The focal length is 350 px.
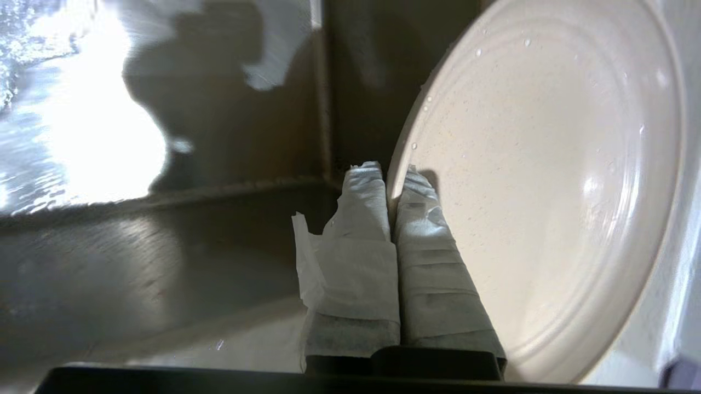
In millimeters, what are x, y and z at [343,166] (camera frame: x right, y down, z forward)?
(-10, -34, 383)

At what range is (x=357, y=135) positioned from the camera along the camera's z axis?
0.35 metres

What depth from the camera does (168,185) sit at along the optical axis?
0.32 metres

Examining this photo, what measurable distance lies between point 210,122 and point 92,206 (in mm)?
120

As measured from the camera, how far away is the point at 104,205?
298mm

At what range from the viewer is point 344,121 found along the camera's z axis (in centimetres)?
35.8

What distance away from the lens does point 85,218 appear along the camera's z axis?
28.9 cm

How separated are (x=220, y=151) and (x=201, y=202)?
0.05 m

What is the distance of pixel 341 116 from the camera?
36.0 centimetres

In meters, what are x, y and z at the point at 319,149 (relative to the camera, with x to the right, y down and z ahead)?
(-0.035, -0.052, 0.379)

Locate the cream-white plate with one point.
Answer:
(548,181)

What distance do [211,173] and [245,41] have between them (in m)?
0.13

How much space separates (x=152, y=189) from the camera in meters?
0.32

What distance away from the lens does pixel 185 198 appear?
0.32 meters
